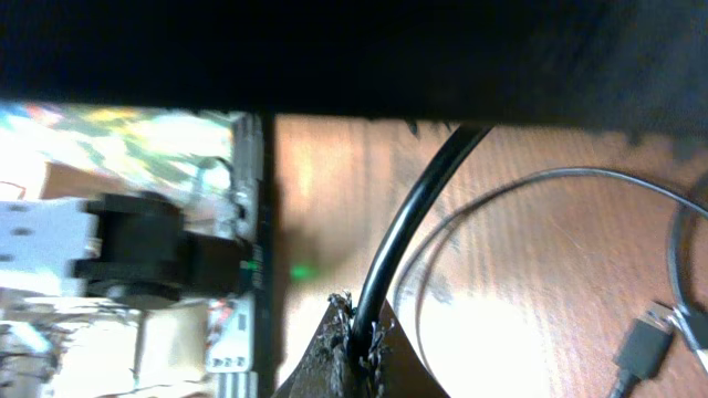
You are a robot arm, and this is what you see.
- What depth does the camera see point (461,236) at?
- Somewhere near 27.1 centimeters.
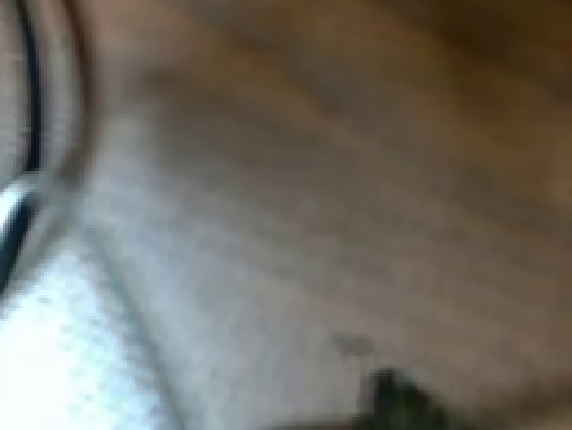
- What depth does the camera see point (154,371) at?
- Somewhere near 16.3 centimeters.
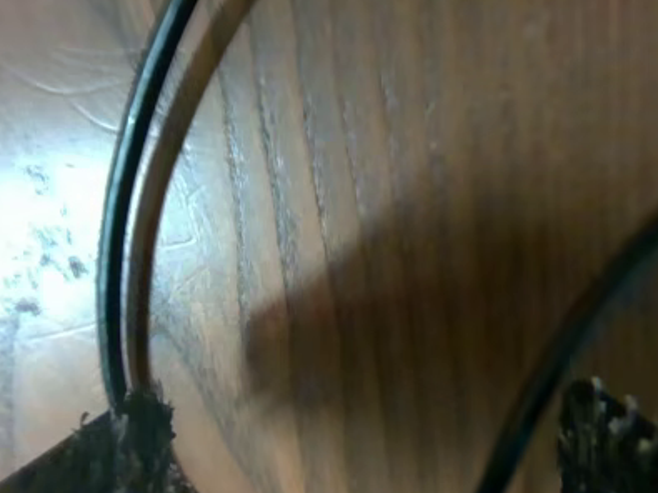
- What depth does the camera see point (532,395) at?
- Somewhere near 10.8 centimeters.
